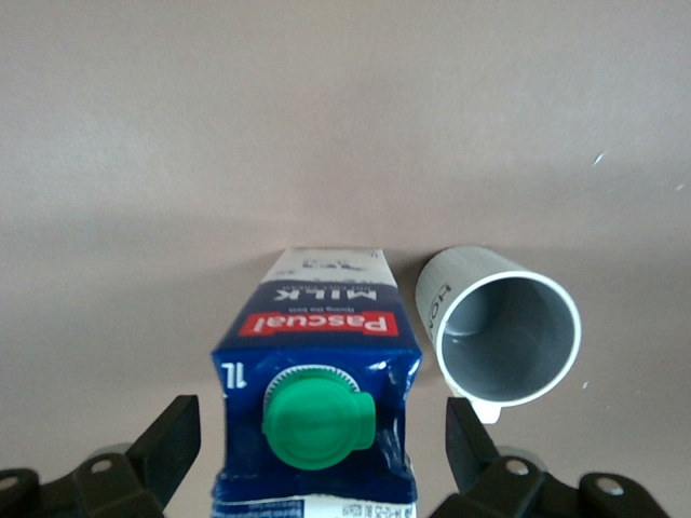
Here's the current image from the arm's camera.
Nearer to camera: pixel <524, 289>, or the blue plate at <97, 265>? I don't see any blue plate in this image.
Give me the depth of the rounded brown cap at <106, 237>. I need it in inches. No rounded brown cap in view, so I can't say.
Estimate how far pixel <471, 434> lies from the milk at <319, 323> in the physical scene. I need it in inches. They're about 2.6 in apart.
